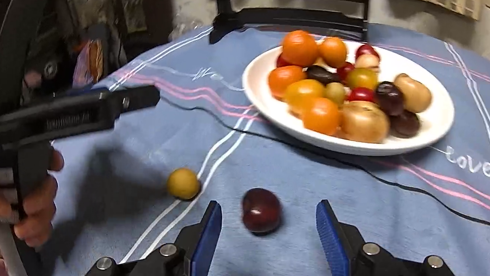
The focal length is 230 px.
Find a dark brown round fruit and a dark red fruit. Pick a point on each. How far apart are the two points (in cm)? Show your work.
Dark brown round fruit: pixel (405, 124), depth ≈ 18.9 cm
Dark red fruit: pixel (261, 207), depth ≈ 14.4 cm
Gap across the image ≈ 14.8 cm
Depth gap = 18.9 − 14.4 = 4.5 cm
Straight-line distance = √(gap across the image² + depth gap²) = √(14.8² + 4.5²) = 15.5 cm
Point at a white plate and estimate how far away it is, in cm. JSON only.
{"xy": [438, 118], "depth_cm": 19.5}
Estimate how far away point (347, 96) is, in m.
0.225
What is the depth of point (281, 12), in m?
0.454
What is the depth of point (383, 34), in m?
0.449
